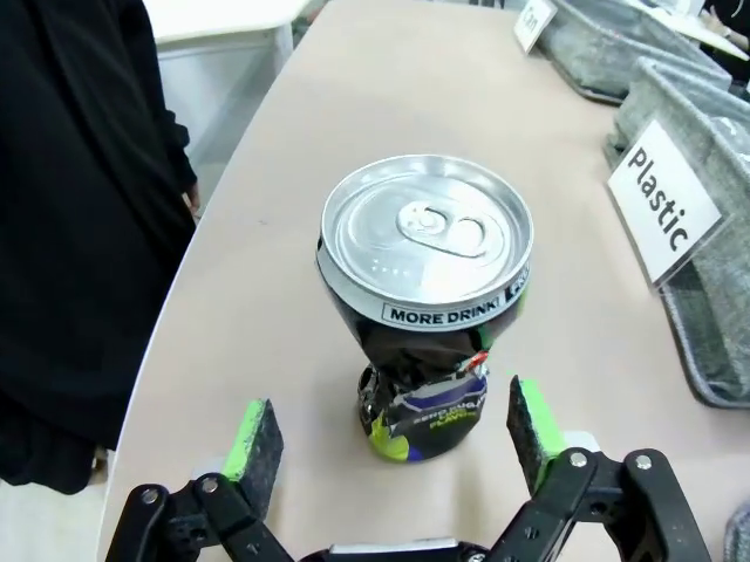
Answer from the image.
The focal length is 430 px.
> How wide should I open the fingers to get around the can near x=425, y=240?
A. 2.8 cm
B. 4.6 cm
B
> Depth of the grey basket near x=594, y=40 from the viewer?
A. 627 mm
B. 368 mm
B
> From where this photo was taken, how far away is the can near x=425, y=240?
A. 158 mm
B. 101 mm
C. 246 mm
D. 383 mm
B
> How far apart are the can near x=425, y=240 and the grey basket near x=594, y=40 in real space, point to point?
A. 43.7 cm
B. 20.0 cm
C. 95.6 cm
A
